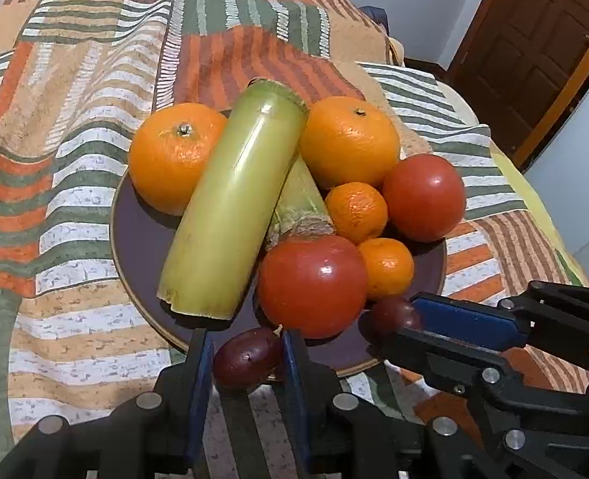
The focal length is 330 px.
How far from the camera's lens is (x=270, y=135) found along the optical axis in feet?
0.448

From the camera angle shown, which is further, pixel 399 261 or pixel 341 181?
pixel 341 181

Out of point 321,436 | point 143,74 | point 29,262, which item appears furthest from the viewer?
point 143,74

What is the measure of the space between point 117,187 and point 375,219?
14.1 centimetres

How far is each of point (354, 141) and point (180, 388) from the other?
0.494 ft

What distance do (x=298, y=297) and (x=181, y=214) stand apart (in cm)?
8.0

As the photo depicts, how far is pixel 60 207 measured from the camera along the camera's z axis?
0.497 feet

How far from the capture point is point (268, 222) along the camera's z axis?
14.3 centimetres

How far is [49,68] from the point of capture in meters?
0.229

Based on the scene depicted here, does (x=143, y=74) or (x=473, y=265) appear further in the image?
(x=143, y=74)

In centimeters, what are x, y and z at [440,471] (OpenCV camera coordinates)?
(3.3, 4.8, 5.3)

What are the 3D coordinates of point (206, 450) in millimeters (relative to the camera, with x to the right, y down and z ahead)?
(-34, 86, 112)

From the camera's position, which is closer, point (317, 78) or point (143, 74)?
point (143, 74)

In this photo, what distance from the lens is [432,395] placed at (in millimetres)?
148

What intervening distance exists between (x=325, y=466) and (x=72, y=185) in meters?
0.187

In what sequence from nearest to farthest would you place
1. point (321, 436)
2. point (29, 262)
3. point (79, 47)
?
point (321, 436)
point (29, 262)
point (79, 47)

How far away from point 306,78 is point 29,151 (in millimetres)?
250

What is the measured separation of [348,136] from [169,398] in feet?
0.508

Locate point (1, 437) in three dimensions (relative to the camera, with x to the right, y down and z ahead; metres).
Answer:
(-0.126, 0.088, 0.081)

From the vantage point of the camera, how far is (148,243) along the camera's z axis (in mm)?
154

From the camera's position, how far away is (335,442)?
0.219ft

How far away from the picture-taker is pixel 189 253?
0.122 meters

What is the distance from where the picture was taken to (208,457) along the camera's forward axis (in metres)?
0.110
